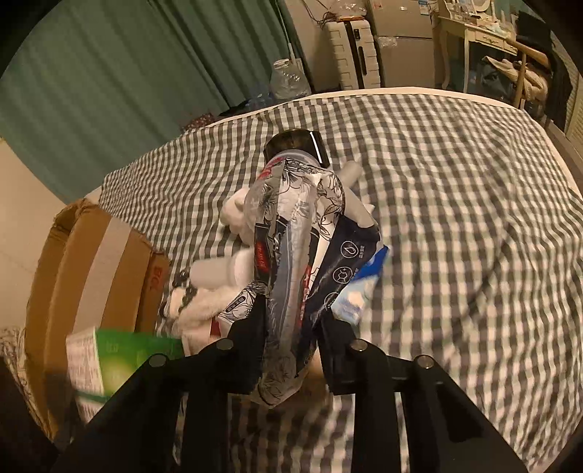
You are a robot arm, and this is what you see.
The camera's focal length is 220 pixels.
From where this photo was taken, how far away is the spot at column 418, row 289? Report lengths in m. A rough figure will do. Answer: That's 0.17 m.
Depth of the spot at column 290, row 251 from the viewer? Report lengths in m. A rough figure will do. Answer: It's 0.10 m away.
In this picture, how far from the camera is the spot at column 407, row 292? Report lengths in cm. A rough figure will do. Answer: The camera is 17 cm from the spot at column 407, row 292.
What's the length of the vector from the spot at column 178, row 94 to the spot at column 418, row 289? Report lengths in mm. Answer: roughly 1941 mm
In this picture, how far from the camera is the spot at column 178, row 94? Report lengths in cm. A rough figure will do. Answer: Approximately 130 cm.
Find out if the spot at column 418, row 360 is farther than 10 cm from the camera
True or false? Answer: False.
